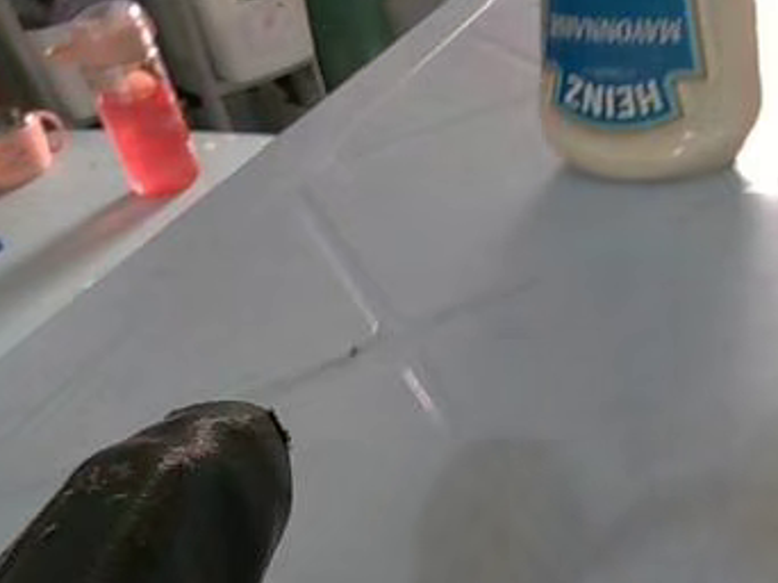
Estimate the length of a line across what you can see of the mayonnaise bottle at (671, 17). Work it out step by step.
Real size ≈ 5.3 cm
Edge pixels: (541, 20), (753, 16)
Apparent size = √((753 − 541)² + (20 − 16)²) = 212 px
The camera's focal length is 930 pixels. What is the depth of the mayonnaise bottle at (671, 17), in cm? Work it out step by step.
Depth = focal length × real size ÷ apparent size = 930 × 5.3 ÷ 212 = 23.2 cm
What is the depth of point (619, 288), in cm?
20.9
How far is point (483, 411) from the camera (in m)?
0.18
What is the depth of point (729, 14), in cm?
22.5
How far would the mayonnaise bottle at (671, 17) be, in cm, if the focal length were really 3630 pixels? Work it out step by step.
Depth = focal length × real size ÷ apparent size = 3630 × 5.3 ÷ 212 = 90.8 cm
